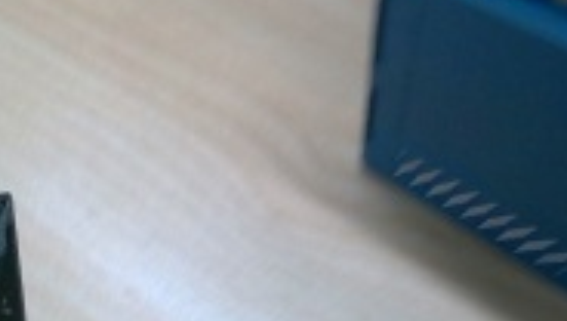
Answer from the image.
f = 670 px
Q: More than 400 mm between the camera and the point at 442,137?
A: No
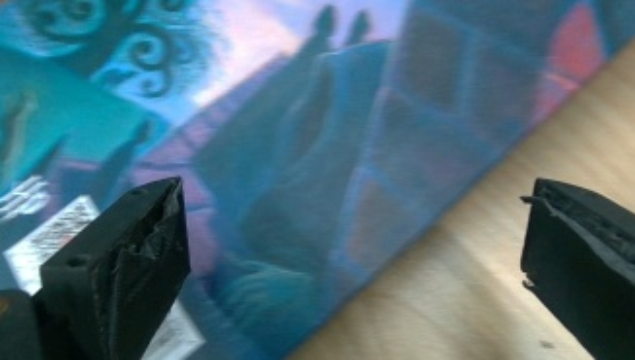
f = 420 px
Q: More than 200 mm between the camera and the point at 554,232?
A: No
